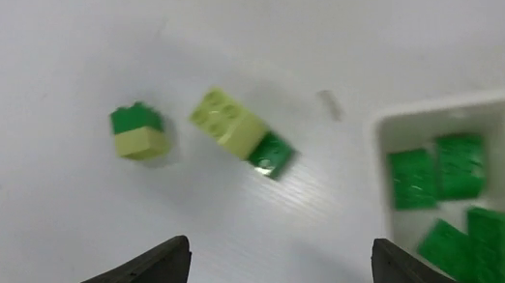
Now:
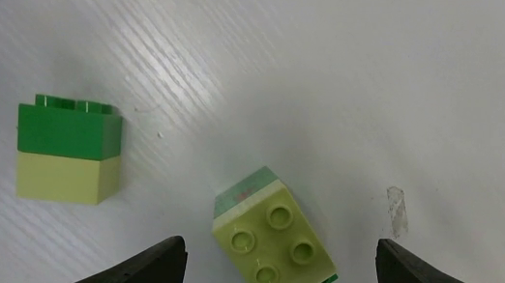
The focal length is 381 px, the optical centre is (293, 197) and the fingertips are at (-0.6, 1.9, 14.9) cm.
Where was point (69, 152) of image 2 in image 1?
[132, 127]
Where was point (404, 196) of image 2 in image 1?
[334, 93]
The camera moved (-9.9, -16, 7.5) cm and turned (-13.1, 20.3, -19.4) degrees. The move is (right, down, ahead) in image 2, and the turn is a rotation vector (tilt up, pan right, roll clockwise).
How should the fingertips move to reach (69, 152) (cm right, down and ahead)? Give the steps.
Same point in image 1: (132, 127)
Lens distortion: small
With the camera's turn undone = (132, 127) rotated by (13.1, -20.3, 19.4) degrees = (-25, -99)
Parallax in y = -99 - 152 = -251 px
Pixels from centre = -99 - 197 = -296 px
Depth = (focal length × move down - pixels from centre × move ahead) / parallax = (381 × (-16) - (-296) × 7.5) / (-251) = (-6096 - (-2220)) / (-251) = -3876 / (-251) = 15.4 cm
Right of the camera = (x - centre x) × depth / focal length = (69 - 293) × 15.4 / 381 = -9.1 cm
Down from the camera = (y - centre y) × depth / focal length = (152 - 197) × 15.4 / 381 = -1.8 cm
Offset = (right, down, depth) - fingertips = (-9.1, -1.8, 15.4) - (-0.6, 1.9, 14.9) = (-8.5, -3.7, 0.5) cm
If I closed now, would that point be between the fingertips? no
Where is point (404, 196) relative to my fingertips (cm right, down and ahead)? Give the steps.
Same point in image 1: (334, 93)
Lens distortion: small
With the camera's turn undone = (334, 93) rotated by (13.1, -20.3, 19.4) degrees = (249, -11)
Parallax in y = -11 - 196 = -207 px
Pixels from centre = -11 - 197 = -208 px
Depth = (focal length × move down - pixels from centre × move ahead) / parallax = (381 × (-16) - (-208) × 7.5) / (-207) = (-6096 - (-1560)) / (-207) = -4536 / (-207) = 21.9 cm
Right of the camera = (x - centre x) × depth / focal length = (404 - 293) × 21.9 / 381 = 6.4 cm
Down from the camera = (y - centre y) × depth / focal length = (196 - 197) × 21.9 / 381 = -0.1 cm
Offset = (right, down, depth) - fingertips = (6.4, -0.1, 21.9) - (-0.6, 1.9, 14.9) = (7.0, -2.0, 7.0) cm
If I closed now, would that point be between the fingertips? no
